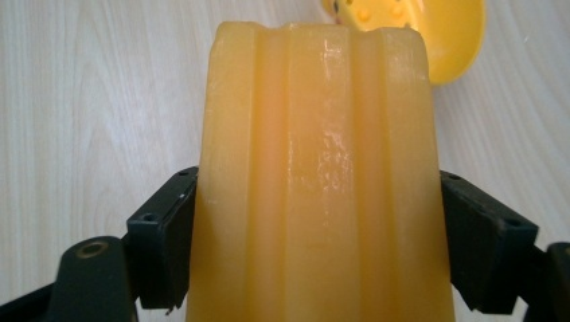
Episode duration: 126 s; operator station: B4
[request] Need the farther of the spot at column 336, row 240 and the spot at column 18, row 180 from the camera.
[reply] The spot at column 18, row 180.
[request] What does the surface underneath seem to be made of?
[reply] Wood
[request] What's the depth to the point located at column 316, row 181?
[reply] 8.1 centimetres.
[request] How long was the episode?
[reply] 126 s
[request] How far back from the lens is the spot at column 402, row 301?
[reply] 7.4 centimetres.
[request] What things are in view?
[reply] A ridged yellow-orange object, a yellow item, black gripper fingers, a pale surface
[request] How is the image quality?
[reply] Slightly soft and grainy
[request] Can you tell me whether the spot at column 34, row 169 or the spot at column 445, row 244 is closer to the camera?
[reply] The spot at column 445, row 244.
